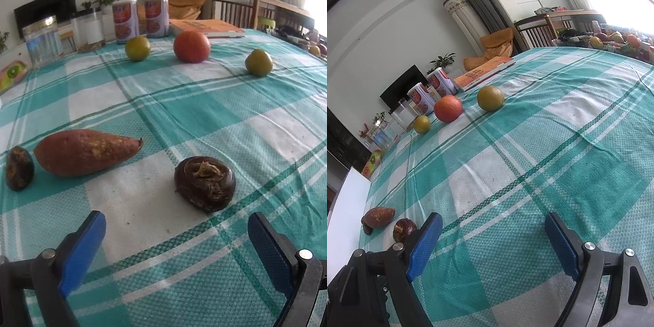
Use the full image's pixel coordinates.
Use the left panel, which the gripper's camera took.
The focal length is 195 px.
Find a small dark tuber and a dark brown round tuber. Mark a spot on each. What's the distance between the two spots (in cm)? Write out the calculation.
Small dark tuber: pixel (19, 168), depth ≈ 13.6 cm
Dark brown round tuber: pixel (205, 184), depth ≈ 13.0 cm
Offset in the image plane ≈ 16.3 cm
Depth offset = 13.6 − 13.0 = 0.6 cm
Total distance = √(offset in the image plane² + depth offset²) = √(16.3² + 0.6²) = 16.3 cm
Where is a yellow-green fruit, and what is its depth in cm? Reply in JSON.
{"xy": [137, 49], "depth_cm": 30.8}
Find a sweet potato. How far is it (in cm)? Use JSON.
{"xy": [86, 156], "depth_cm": 14.0}
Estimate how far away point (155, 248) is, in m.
0.119
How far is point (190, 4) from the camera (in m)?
1.689
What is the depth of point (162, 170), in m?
0.162
